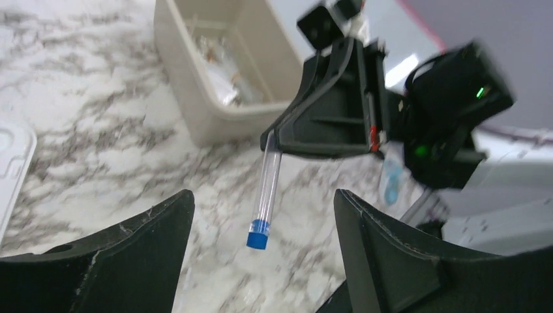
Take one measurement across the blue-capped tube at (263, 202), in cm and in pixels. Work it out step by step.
True size ≈ 6.9 cm
Edge pixels: (255, 248), (275, 147)
Apparent size = √((275 - 255)² + (248 - 147)²) = 103 px
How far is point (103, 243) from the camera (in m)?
0.08
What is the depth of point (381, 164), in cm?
74.5
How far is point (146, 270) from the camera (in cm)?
9.3
